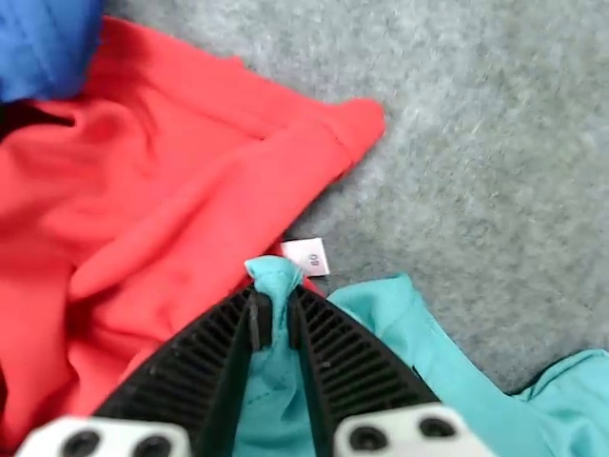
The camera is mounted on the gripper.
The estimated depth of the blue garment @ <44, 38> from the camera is 10.7 cm.
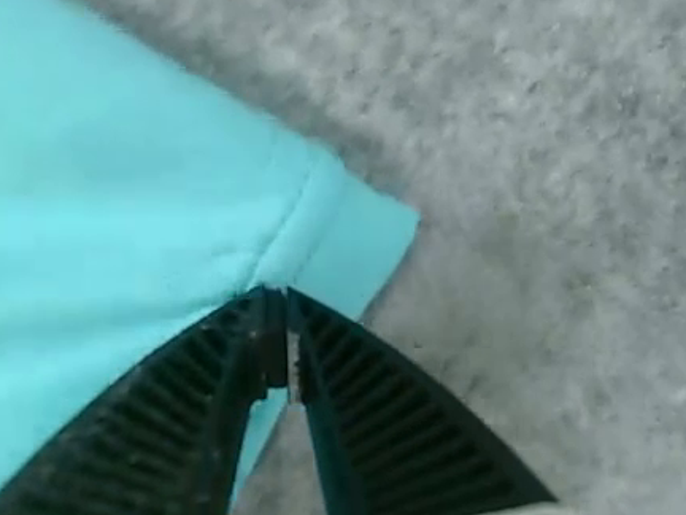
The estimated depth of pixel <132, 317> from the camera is 12.5 cm.
